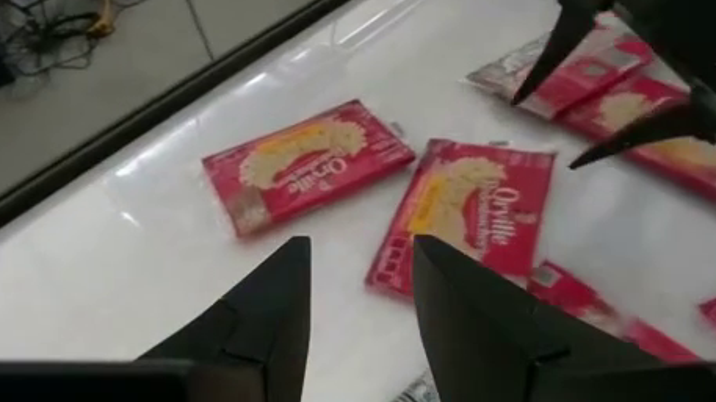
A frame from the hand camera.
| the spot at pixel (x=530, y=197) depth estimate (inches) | 15 |
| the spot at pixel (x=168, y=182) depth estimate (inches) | 18 |
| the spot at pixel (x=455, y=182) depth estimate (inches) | 16 |
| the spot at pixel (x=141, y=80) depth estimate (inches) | 84 |
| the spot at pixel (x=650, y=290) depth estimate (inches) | 14 |
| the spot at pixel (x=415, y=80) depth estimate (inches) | 21 |
